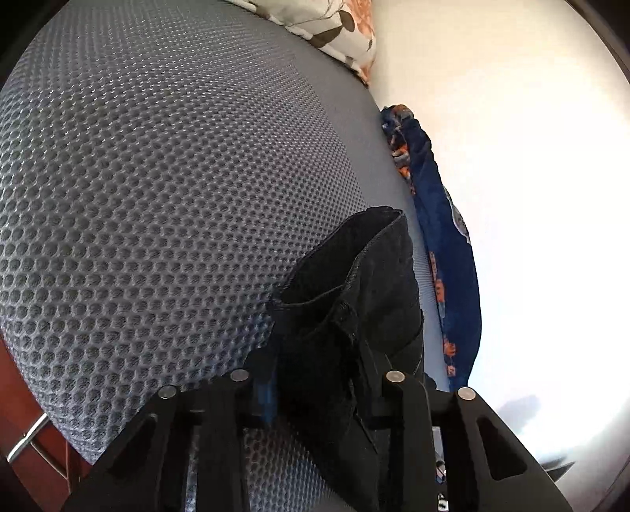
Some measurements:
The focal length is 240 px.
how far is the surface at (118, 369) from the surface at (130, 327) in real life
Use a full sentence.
The Euclidean distance from the surface at (130, 327) to the surface at (118, 369) measures 1.7 centimetres.
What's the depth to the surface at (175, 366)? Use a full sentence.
The depth at the surface at (175, 366) is 7.9 centimetres.
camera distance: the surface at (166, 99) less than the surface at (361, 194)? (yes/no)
yes
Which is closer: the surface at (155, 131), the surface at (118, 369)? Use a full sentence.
For the surface at (155, 131) versus the surface at (118, 369), closer to the camera is the surface at (118, 369).
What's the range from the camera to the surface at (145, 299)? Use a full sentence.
The surface at (145, 299) lies at roughly 7.5 centimetres from the camera.
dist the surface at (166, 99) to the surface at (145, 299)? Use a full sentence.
The surface at (166, 99) and the surface at (145, 299) sit about 9.9 centimetres from each other.
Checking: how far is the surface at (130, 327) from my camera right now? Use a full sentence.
The surface at (130, 327) is at a depth of 6.8 centimetres.
